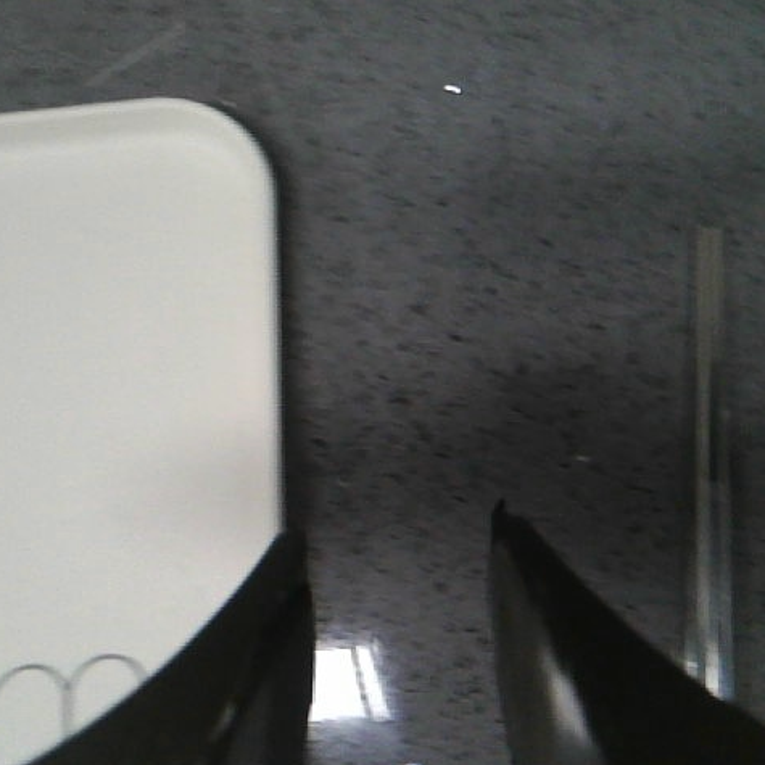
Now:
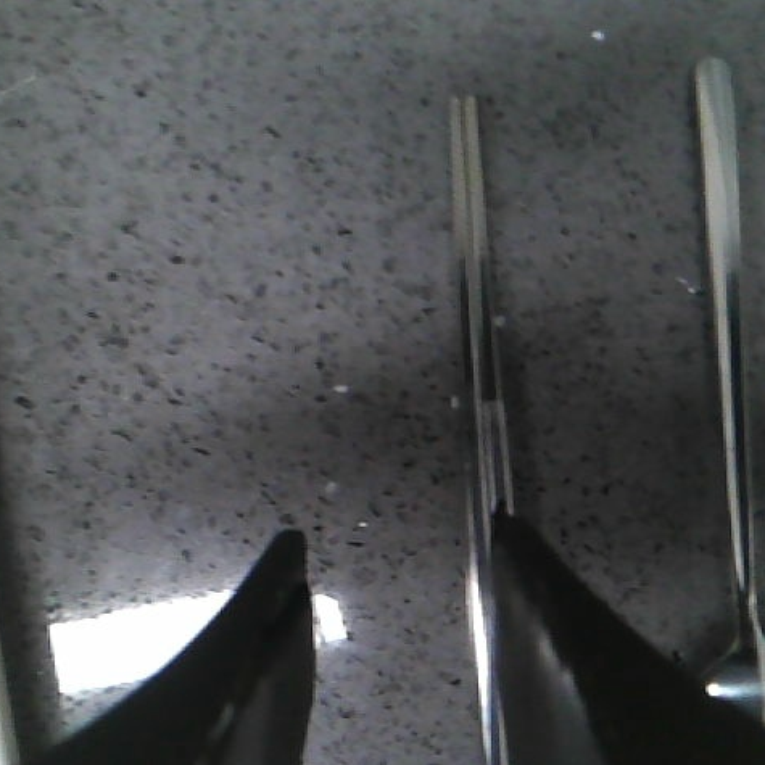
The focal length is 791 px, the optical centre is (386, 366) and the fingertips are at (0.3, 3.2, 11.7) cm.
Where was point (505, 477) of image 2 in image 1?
[720, 550]
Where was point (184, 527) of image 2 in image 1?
[439, 562]
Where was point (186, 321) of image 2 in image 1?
[458, 389]
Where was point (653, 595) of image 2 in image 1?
out of view
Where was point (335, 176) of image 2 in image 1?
[594, 281]
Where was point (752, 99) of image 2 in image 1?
out of view
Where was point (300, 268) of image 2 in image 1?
[556, 353]
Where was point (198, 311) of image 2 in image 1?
[469, 382]
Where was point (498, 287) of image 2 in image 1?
[726, 385]
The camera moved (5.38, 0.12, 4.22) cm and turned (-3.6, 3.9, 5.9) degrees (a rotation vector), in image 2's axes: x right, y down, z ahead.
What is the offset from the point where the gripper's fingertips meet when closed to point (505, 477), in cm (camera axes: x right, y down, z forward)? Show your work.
Same point in image 1: (720, 550)
Lens distortion: small
Corrected for the turn = (720, 550) rotated by (3.6, -3.9, -5.9) degrees = (669, 463)
Parallax in x = 669 − 505 = 164 px
Pixels from centre = 669 − 386 = 283 px
Depth = (focal length × move right − pixels from centre × move ahead) / parallax = (791 × 5.38 − 283 × 4.22) / 164 = (4255.58 − 1194.26) / 164 = 3061.32 / 164 = 18.7 cm
Right of the camera = (x − centre x) × depth / focal length = (505 − 386) × 18.7 / 791 = 2.8 cm
Down from the camera = (y − centre y) × depth / focal length = (477 − 366) × 18.7 / 791 = 2.6 cm
From the fingertips = (right, down, depth) − fingertips = (2.8, 2.6, 18.7) − (0.3, 3.2, 11.7) = (2.5, -0.6, 7.0) cm
Between the fingers? no
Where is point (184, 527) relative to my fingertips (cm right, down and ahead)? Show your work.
Same point in image 1: (439, 562)
Lens distortion: small
Corrected for the turn = (439, 562) rotated by (3.6, -3.9, -5.9) degrees = (402, 506)
Parallax in x = 402 − 184 = 218 px
Pixels from centre = 402 − 386 = 16 px
Depth = (focal length × move right − pixels from centre × move ahead) / parallax = (791 × 5.38 − 16 × 4.22) / 218 = (4255.58 − 67.52) / 218 = 4188.06 / 218 = 19.2 cm
Right of the camera = (x − centre x) × depth / focal length = (184 − 386) × 19.2 / 791 = -4.9 cm
Down from the camera = (y − centre y) × depth / focal length = (527 − 366) × 19.2 / 791 = 3.9 cm
From the fingertips = (right, down, depth) − fingertips = (-4.9, 3.9, 19.2) − (0.3, 3.2, 11.7) = (-5.2, 0.7, 7.5) cm
Between the fingers? no
